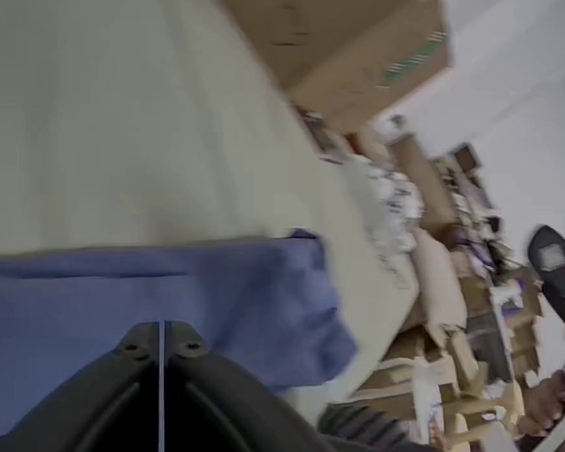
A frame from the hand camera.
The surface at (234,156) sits 0.492 metres from the camera.
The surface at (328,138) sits 1.085 metres from the camera.
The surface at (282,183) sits 0.594 metres from the camera.
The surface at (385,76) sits 0.968 metres from the camera.
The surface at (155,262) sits 0.276 metres from the camera.
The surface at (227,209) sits 0.413 metres from the camera.
